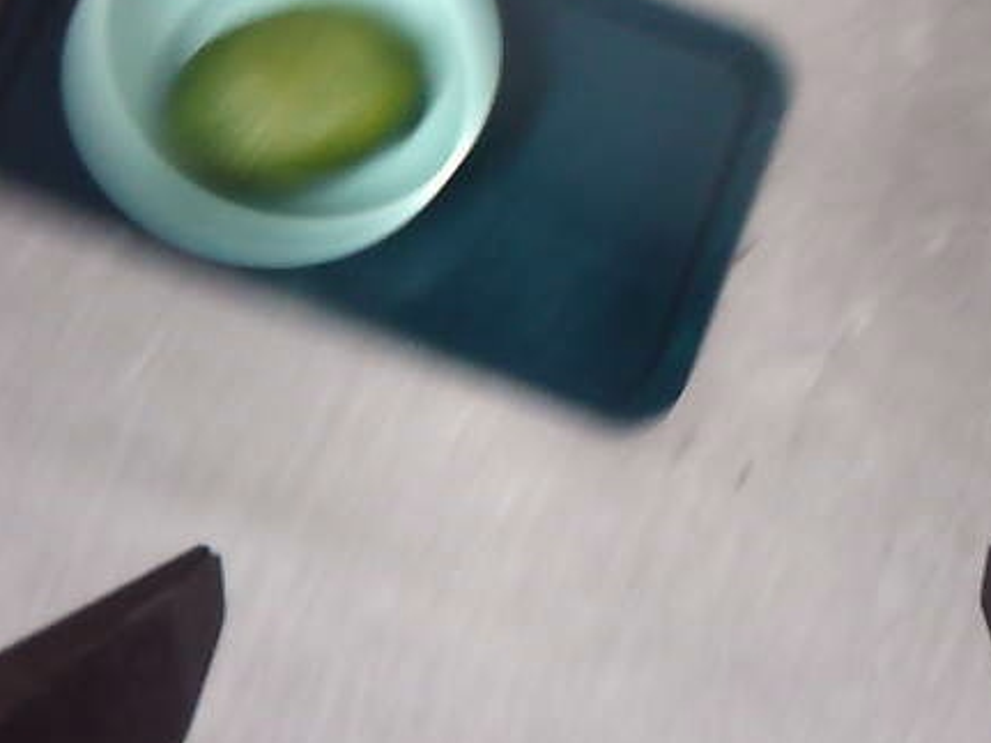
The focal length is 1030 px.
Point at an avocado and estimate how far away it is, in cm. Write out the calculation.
Location: (293, 95)
Edge pixels: (177, 156), (409, 39)
Apparent size = √((409 - 177)² + (156 - 39)²) = 260 px
True size ≈ 8.1 cm
Depth = focal length × true size / apparent size = 1030 × 8.1 / 260 = 32.1 cm
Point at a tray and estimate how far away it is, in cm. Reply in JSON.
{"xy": [605, 219], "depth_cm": 37.8}
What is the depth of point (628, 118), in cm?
38.4
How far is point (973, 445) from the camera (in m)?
0.389
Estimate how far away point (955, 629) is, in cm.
37.9
